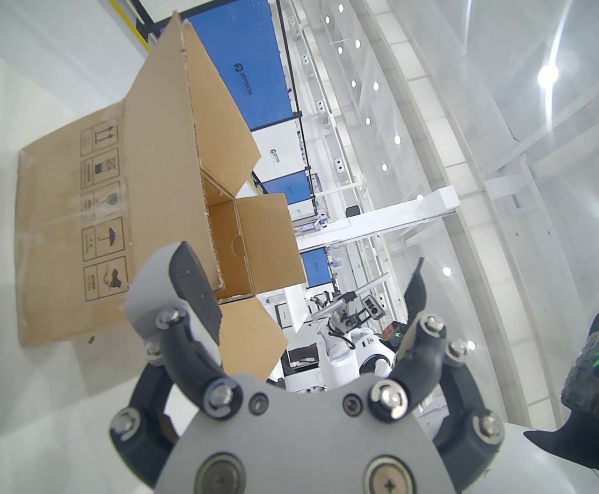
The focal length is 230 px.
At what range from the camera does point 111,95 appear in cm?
123.2

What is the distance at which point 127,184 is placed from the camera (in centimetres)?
18.4

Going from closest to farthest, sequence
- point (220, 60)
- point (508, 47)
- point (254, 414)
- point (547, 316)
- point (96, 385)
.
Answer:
point (254, 414), point (96, 385), point (220, 60), point (508, 47), point (547, 316)

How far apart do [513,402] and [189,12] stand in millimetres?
7782

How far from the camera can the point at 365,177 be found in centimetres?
701.1

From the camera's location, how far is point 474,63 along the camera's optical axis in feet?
11.964

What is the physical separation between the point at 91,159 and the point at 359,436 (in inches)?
10.98

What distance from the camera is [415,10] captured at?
4237mm

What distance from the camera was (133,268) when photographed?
7.10 inches

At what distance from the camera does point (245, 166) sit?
19.17 inches

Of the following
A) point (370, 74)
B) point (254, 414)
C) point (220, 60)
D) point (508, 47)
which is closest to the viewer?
point (254, 414)

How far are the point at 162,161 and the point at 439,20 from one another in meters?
6.264

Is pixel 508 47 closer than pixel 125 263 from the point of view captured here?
No

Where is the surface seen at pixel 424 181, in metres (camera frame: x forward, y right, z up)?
(5.110, 2.733, 1.520)

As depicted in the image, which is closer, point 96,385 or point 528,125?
point 96,385

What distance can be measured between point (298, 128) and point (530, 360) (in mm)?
5928

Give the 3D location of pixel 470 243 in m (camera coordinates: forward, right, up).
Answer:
(4.374, 3.278, 0.079)

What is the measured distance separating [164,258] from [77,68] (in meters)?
1.722

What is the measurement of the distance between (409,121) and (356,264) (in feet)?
13.454

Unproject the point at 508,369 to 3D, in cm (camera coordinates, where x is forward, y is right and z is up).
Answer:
(425.0, 414.0, -252.0)

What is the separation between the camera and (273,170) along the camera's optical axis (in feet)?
12.830

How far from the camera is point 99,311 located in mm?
184
